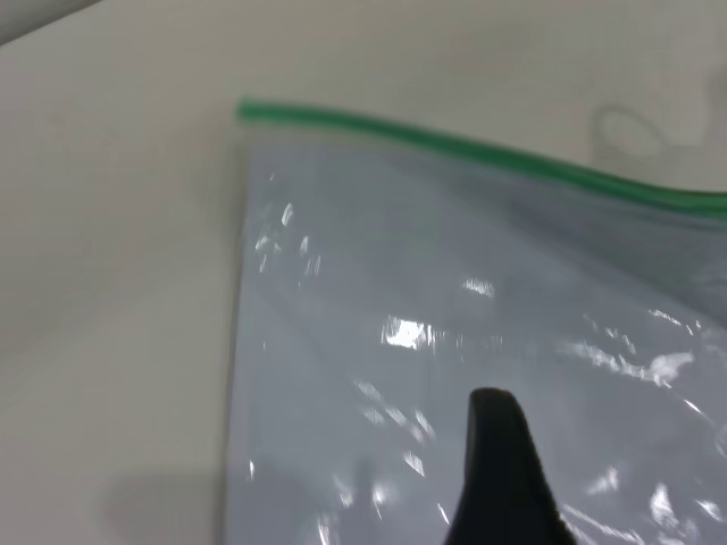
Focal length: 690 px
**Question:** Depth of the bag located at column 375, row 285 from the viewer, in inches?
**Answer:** 15.7 inches

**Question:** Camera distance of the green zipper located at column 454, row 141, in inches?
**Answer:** 17.2 inches

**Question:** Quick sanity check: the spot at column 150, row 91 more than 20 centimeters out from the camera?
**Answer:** Yes

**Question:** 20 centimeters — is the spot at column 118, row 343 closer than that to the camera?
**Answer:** No

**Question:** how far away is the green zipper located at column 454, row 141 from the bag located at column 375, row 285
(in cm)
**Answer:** 11.0 centimeters

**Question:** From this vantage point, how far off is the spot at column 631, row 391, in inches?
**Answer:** 15.8 inches

